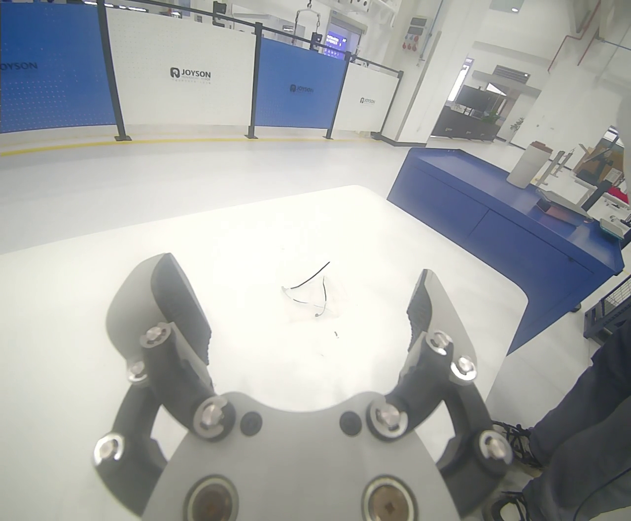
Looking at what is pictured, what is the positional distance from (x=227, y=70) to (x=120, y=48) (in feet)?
3.32

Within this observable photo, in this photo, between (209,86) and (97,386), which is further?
(209,86)

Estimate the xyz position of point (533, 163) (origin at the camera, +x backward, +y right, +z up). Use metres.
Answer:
(-0.754, 0.777, 0.330)

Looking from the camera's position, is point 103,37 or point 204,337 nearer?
point 204,337

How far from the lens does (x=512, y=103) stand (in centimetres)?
470.3

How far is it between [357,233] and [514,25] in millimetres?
7139

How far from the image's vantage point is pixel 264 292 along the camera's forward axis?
40.0 cm

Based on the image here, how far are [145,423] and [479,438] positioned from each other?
9.5cm

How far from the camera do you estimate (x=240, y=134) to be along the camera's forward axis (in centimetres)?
312.0

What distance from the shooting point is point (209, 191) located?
1.90 metres

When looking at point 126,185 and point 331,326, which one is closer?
point 331,326

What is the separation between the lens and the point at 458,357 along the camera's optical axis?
0.08m

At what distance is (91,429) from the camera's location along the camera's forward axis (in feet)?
0.72

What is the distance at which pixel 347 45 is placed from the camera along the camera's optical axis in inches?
161.18

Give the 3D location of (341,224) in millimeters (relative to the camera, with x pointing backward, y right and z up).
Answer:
(-615, 92, 94)

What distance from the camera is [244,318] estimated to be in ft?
1.17

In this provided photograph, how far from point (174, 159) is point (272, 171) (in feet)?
3.09
